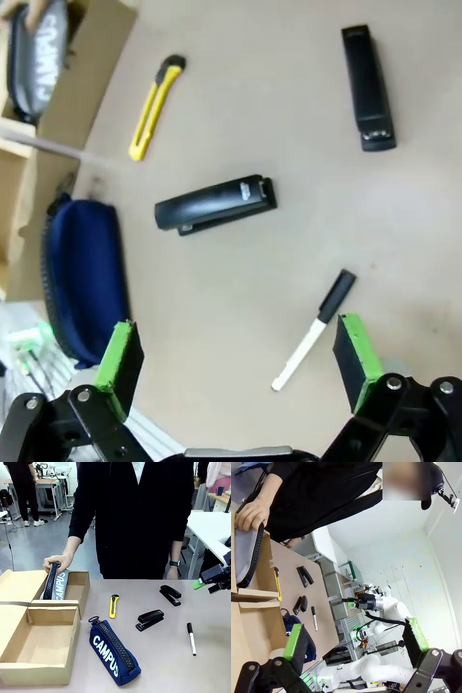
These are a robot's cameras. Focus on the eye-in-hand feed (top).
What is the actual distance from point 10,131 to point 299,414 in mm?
554

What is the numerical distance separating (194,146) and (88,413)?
1.124ft

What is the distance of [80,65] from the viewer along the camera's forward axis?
0.430 metres

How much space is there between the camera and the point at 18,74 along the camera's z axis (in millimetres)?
418

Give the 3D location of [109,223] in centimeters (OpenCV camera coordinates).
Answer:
(-15.5, -1.0, 43.0)

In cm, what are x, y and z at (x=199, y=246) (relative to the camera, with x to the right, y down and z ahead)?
(-3.4, 1.6, 38.2)

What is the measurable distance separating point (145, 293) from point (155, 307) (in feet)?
0.075

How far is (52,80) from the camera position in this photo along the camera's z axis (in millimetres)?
414

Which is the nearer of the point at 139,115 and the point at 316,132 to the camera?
the point at 316,132

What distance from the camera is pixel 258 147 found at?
1.164 feet

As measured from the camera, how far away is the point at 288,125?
34.0 cm

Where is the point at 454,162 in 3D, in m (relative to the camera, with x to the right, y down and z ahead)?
(0.194, -0.059, 0.260)

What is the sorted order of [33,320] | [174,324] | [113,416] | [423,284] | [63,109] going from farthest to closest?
[33,320] → [63,109] → [174,324] → [423,284] → [113,416]

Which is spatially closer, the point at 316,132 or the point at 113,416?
the point at 113,416

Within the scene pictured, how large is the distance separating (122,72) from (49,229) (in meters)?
0.253

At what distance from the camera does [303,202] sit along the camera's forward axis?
328 mm

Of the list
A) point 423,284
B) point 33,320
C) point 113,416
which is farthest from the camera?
point 33,320

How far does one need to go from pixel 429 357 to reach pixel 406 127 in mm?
204

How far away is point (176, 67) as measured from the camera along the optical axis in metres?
0.407

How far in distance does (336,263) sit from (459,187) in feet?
0.432

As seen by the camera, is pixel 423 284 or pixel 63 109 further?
pixel 63 109

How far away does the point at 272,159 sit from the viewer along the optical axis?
1.136 ft

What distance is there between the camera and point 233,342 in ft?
1.160
